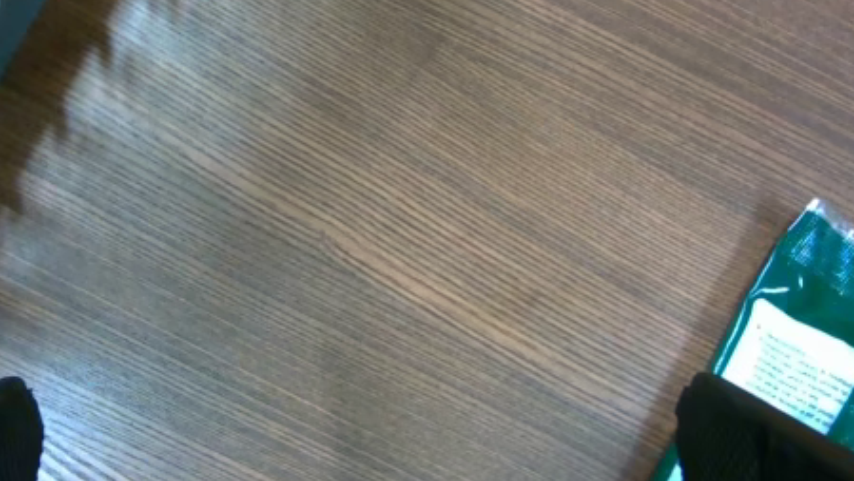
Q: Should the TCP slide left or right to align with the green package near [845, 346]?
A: right
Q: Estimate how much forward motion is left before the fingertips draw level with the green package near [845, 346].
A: roughly 12.8 centimetres
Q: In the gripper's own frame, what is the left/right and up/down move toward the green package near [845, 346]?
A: 19.9 centimetres right, then 9.5 centimetres down
